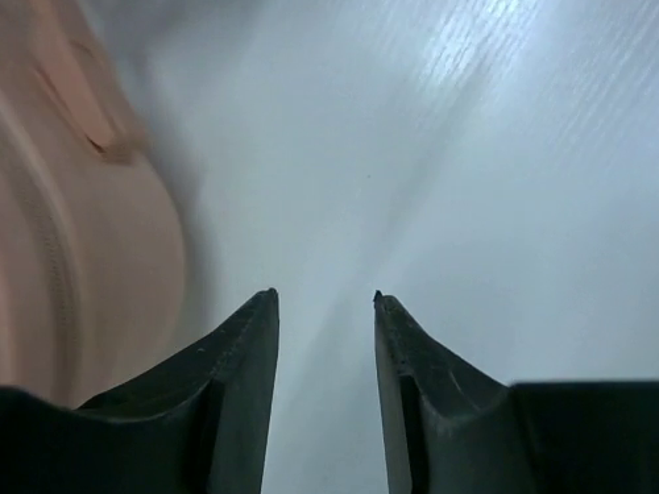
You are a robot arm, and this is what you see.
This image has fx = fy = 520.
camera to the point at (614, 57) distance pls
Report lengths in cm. 21.8 cm
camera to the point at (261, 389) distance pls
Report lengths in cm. 12.7 cm
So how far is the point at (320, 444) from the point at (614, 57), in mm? 236 mm
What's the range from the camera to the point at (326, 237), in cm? 26.1 cm
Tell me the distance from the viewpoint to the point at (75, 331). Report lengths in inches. 7.9 in
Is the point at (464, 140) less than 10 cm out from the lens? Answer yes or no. No
